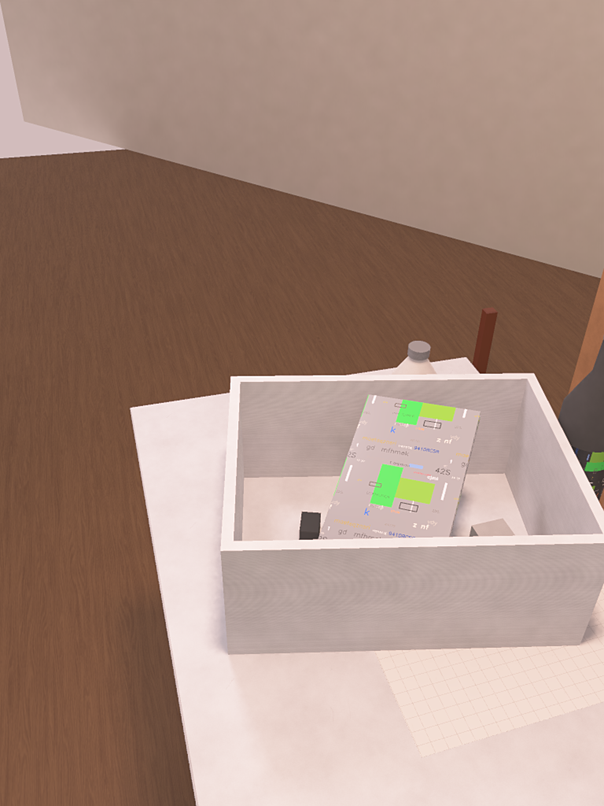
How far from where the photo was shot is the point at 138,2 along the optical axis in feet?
14.265

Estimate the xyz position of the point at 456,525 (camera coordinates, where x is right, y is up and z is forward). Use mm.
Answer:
(206, -163, 1001)

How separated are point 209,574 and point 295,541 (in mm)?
225

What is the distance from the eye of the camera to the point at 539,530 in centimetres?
94.9

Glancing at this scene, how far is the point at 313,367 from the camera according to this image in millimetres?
2956

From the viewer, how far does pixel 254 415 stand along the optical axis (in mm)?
1004

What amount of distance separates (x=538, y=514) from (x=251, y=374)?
2041 millimetres

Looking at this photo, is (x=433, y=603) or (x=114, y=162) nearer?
(x=433, y=603)

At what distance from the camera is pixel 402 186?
3970 millimetres

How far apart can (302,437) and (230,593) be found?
0.992 ft

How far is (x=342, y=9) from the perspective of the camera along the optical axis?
367.6 cm

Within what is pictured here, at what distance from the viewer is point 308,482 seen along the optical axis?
1.063 meters

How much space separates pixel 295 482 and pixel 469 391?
0.273 meters

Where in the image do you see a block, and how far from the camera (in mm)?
(310, 526), 961 mm

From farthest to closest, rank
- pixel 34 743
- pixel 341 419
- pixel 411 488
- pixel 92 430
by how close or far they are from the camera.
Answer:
pixel 92 430 → pixel 34 743 → pixel 341 419 → pixel 411 488

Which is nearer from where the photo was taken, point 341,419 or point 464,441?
point 464,441

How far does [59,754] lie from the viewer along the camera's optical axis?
1.696 metres

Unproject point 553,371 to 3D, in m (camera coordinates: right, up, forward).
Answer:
(0.991, 0.126, 2.965)
